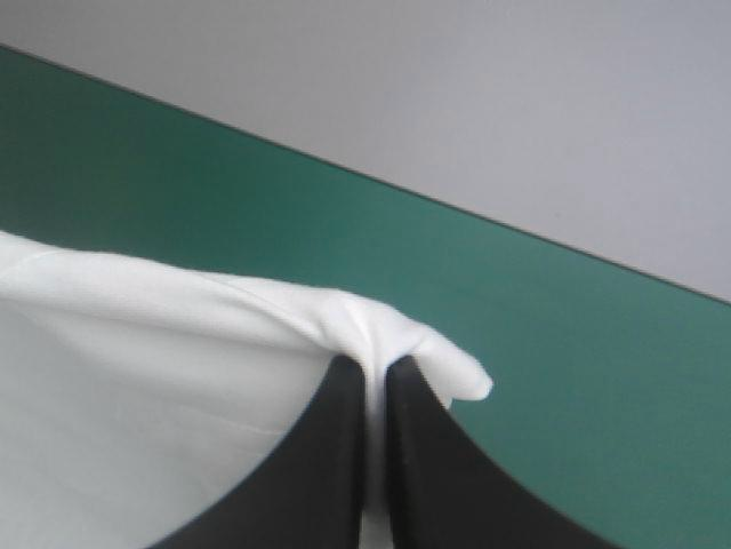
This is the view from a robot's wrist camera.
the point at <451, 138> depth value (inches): 15.3
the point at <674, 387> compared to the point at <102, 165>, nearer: point at <674, 387>
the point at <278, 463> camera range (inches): 3.1
